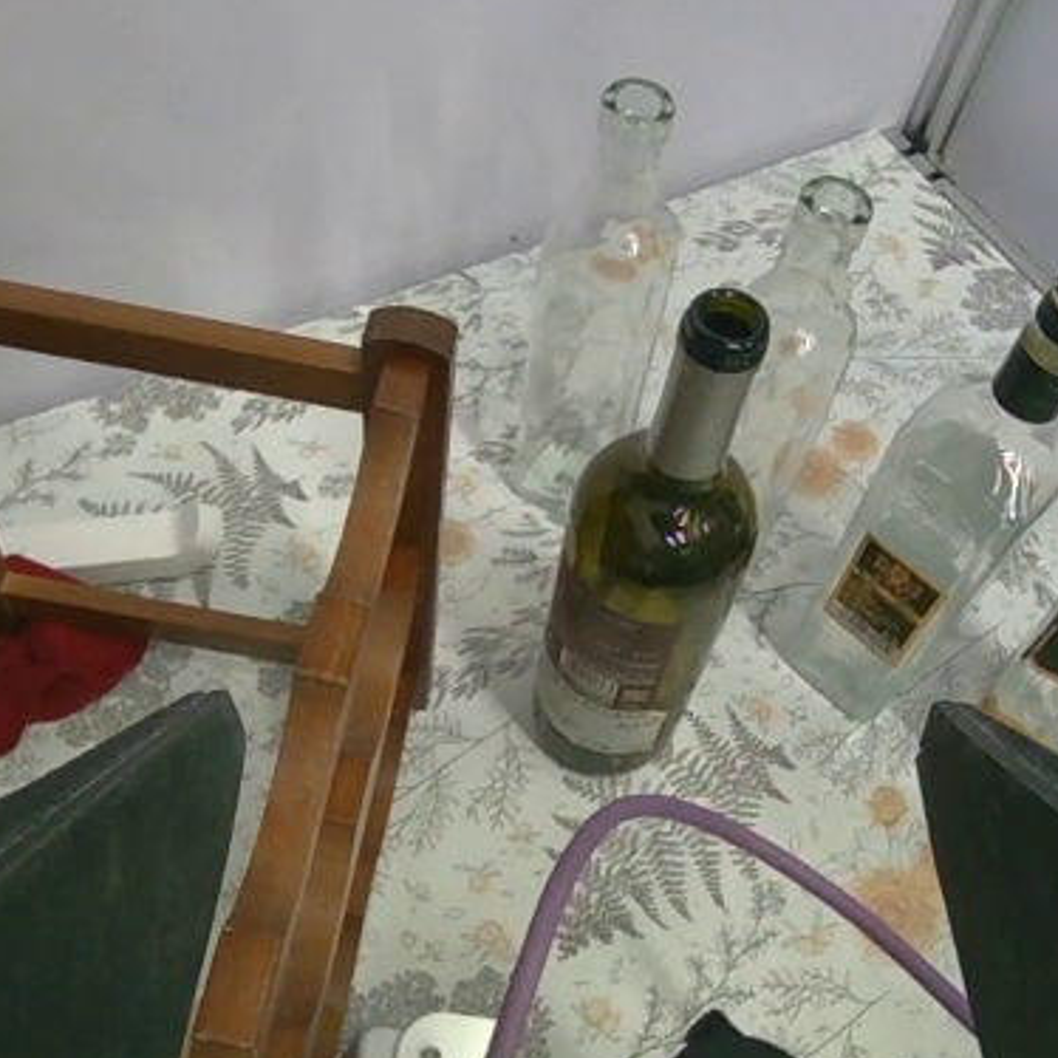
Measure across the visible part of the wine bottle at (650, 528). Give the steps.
Actual size: about 7.0 cm
Edges: (571, 513), (751, 548)
Apparent size = sqrt((751 - 571)^2 + (548 - 513)^2) = 183 px
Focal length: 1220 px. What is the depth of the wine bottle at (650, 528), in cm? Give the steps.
Depth = focal length * actual size / apparent size = 1220 * 7.0 / 183 = 46.7 cm
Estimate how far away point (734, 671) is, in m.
0.651
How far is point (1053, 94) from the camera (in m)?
0.844
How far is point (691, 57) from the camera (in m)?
0.756
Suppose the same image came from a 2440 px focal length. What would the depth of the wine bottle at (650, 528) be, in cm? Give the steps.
Depth = focal length * actual size / apparent size = 2440 * 7.0 / 183 = 93.3 cm
